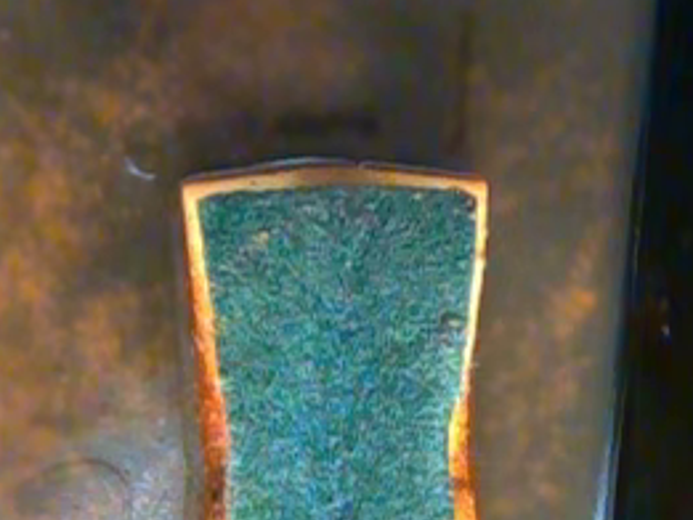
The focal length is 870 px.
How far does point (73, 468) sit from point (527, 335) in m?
0.097

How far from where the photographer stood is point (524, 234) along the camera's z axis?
0.572 feet

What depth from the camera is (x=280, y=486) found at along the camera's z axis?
0.489 ft

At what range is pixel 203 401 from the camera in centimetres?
15.6

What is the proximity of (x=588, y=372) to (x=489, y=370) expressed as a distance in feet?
0.068

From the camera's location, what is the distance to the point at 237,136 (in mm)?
169

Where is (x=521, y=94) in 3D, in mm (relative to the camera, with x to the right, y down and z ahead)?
(34, -32, 171)

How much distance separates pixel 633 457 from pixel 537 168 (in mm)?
63

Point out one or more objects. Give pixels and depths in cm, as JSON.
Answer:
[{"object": "green sponge", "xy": [341, 412], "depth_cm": 14.8}]

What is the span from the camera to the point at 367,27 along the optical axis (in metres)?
0.169

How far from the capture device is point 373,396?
148 mm

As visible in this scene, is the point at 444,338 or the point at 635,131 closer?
the point at 444,338

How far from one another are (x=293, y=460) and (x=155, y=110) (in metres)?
0.072

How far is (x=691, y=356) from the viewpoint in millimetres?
159

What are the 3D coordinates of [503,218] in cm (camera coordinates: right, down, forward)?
(3.1, -0.8, 17.4)

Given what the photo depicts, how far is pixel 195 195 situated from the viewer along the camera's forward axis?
0.477 ft

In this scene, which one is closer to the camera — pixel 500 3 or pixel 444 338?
pixel 444 338
